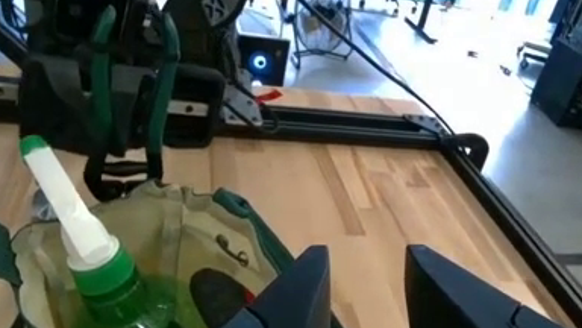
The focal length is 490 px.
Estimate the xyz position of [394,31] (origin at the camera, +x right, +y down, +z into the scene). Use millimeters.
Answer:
(909, -1153, 4303)

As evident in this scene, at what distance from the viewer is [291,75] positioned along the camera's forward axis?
3.010m

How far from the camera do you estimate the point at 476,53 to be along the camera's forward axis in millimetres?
4140

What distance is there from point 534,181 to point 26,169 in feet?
8.196

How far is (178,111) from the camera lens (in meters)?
0.377

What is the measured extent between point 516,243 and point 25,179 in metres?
0.547

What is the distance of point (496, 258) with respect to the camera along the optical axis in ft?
1.773

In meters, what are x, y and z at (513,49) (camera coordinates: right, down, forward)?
(1.897, -0.978, 4.119)

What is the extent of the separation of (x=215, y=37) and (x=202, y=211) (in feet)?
1.060

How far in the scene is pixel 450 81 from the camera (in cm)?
354.7

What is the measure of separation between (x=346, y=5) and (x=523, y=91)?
147.6cm

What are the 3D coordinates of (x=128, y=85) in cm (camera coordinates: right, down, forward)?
(-10.3, -4.9, 32.5)

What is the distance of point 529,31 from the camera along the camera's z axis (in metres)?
4.410

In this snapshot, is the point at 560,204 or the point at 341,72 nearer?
the point at 560,204

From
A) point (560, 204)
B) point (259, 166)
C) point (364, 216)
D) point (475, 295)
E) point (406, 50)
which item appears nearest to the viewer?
point (475, 295)

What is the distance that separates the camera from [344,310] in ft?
1.457

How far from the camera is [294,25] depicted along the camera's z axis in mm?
3315

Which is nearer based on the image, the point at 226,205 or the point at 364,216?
the point at 226,205

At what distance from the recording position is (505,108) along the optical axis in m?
3.273

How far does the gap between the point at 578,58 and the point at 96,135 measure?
3.270m

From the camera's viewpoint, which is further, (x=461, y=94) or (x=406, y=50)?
(x=406, y=50)

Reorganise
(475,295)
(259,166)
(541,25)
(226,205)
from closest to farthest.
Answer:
(475,295)
(226,205)
(259,166)
(541,25)

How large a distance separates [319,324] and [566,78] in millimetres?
3445
